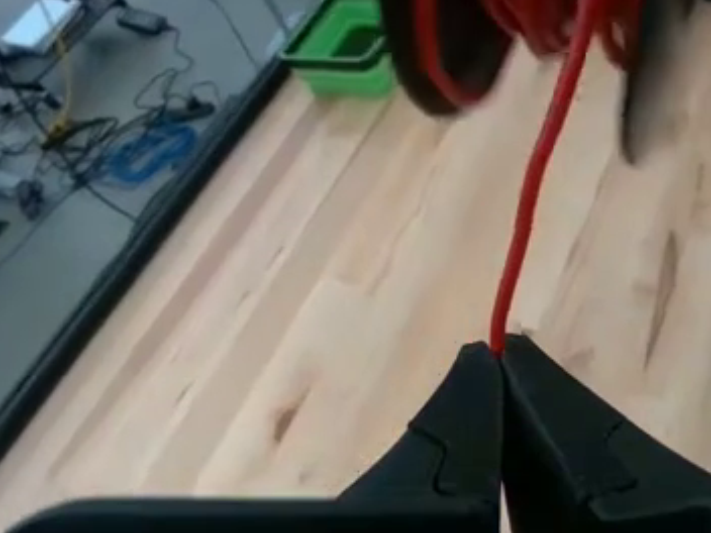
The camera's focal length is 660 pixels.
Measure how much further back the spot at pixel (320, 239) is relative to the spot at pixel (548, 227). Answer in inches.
By about 3.6 in.
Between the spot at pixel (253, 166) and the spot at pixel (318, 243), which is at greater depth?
The spot at pixel (253, 166) is deeper.
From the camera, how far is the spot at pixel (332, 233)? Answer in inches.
Estimated at 21.2 in.
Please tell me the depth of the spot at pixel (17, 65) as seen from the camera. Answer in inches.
The camera is 112.2 in from the spot at pixel (17, 65).
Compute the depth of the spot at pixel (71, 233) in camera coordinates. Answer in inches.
That's 86.1 in.
